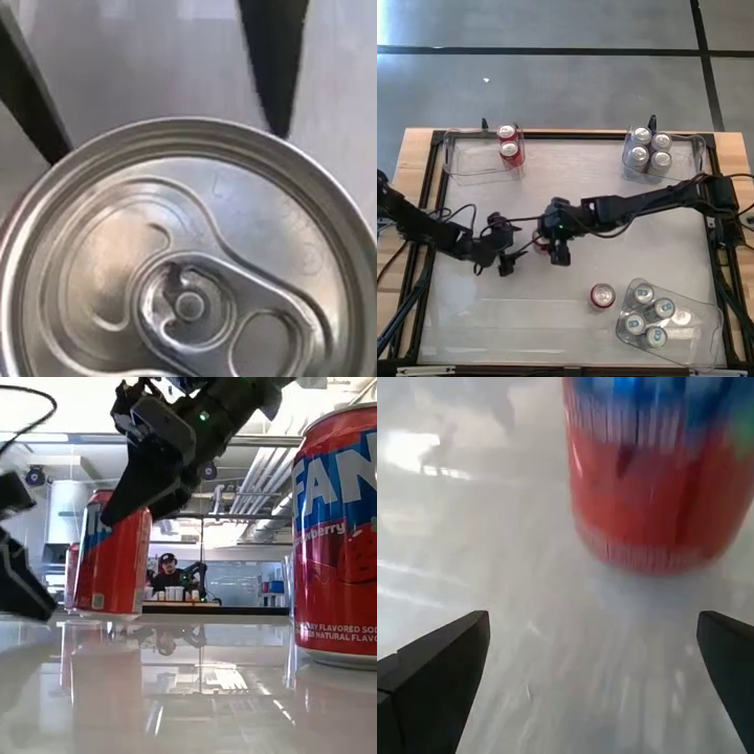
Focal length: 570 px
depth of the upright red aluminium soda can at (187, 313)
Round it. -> 10 cm
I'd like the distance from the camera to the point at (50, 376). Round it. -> 9 cm
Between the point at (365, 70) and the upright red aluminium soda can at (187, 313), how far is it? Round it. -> 20 cm
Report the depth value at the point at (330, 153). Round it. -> 24 cm
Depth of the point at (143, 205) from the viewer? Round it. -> 10 cm
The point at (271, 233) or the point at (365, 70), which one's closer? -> the point at (271, 233)
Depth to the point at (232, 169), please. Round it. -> 11 cm
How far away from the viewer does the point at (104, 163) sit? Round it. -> 10 cm
